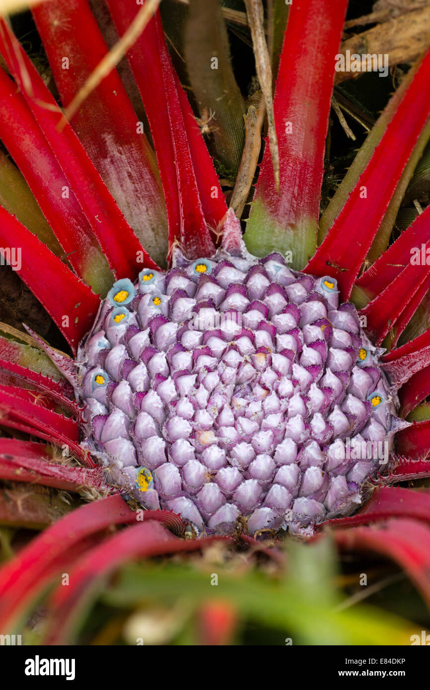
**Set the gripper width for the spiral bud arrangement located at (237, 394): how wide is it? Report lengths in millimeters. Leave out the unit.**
65

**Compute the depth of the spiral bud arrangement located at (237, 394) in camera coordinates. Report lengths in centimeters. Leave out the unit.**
16.7

